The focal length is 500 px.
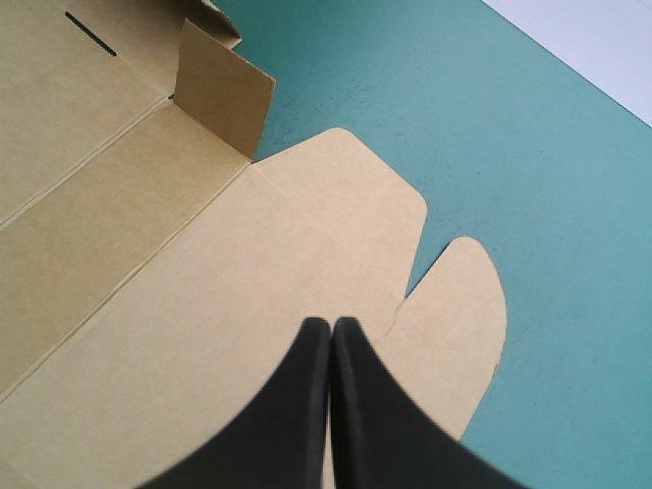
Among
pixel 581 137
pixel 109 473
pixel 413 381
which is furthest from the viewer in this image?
pixel 581 137

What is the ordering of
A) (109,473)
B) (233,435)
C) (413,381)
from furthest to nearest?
(413,381)
(109,473)
(233,435)

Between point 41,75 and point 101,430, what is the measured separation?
0.288 m

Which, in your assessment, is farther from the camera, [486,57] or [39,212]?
[486,57]

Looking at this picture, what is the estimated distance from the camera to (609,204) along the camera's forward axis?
1.816 ft

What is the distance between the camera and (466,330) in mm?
453

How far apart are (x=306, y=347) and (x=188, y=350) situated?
30.6 centimetres

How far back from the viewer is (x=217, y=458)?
0.065 meters

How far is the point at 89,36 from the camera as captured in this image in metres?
0.450

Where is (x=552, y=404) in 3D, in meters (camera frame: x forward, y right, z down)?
(0.448, 0.201, 0.162)

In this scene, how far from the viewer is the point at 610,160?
0.577 metres

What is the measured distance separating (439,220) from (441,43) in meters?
0.216

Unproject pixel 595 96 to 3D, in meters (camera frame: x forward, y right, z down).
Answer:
(0.607, 0.323, -0.149)

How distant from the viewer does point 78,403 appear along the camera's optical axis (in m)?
0.350

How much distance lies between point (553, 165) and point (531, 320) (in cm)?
18.0

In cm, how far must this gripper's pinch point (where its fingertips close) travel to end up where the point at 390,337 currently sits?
32.1

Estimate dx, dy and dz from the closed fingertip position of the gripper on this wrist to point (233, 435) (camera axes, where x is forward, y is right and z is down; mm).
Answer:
(-51, -14, -2)

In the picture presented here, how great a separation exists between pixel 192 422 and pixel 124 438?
1.77 inches

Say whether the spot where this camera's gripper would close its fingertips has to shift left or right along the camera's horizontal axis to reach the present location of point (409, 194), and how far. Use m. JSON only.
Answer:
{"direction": "right", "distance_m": 0.080}

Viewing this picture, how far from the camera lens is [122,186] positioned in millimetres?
411

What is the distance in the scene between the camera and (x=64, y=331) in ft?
1.190

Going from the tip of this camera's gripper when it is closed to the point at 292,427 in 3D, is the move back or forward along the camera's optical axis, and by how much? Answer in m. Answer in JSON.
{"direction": "back", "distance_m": 0.048}

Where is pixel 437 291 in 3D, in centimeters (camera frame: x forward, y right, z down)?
(45.9, 10.3, 6.5)

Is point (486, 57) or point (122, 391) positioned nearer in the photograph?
point (122, 391)

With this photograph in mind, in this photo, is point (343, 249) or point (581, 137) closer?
point (343, 249)

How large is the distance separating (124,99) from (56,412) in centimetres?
25.3

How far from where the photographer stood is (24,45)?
0.430 metres
